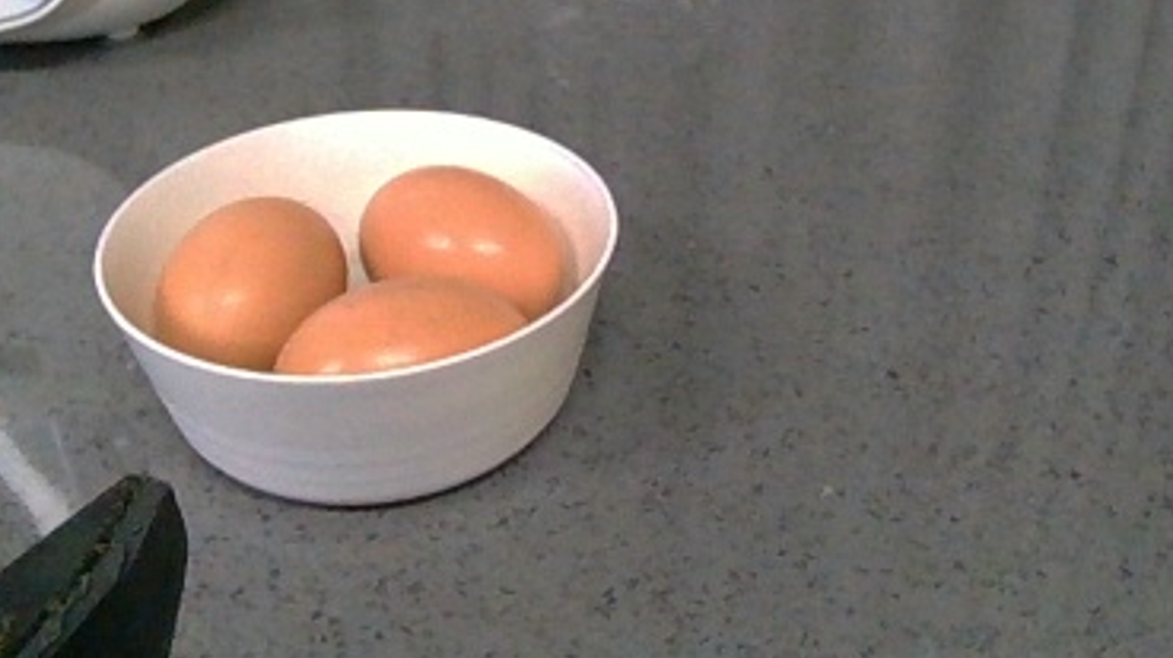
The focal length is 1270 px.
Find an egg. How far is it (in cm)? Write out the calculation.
Pixel: (437, 220)
Edges: (367, 208), (570, 262)
Size in the image = sqrt((570 - 367)^2 + (262 - 208)^2) = 210 px
Real size: about 5.3 cm
Distance = focal length * real size / size in the image = 1270 * 5.3 / 210 = 32.1 cm
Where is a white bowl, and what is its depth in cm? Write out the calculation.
Pixel: (411, 433)
Edges: (106, 308), (592, 308)
Size in the image = 592 - 106 = 486 px
Real size: about 10.5 cm
Distance = focal length * real size / size in the image = 1270 * 10.5 / 486 = 27.4 cm
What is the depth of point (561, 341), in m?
0.27
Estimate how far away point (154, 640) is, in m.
0.10
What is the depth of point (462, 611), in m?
0.25
